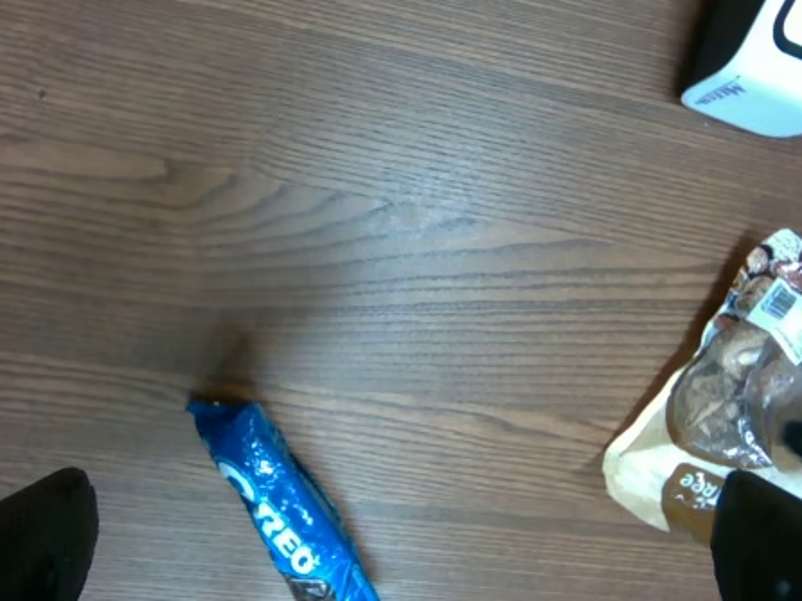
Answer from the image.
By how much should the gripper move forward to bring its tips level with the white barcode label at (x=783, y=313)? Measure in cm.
27.6
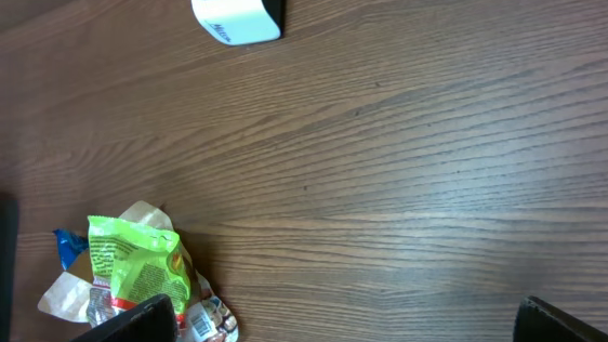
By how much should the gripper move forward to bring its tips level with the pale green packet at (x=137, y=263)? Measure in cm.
21.6
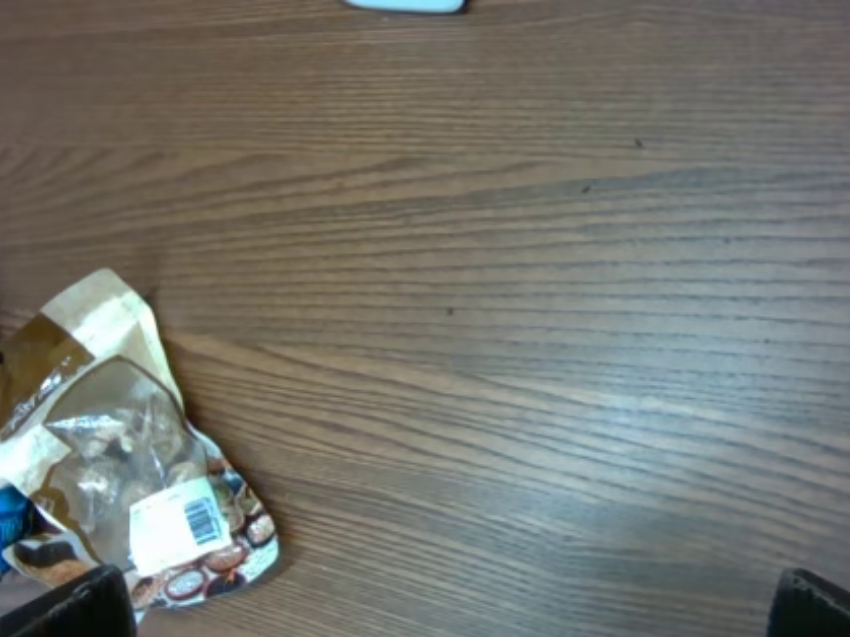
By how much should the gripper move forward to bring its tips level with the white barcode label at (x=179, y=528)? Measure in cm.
20.8
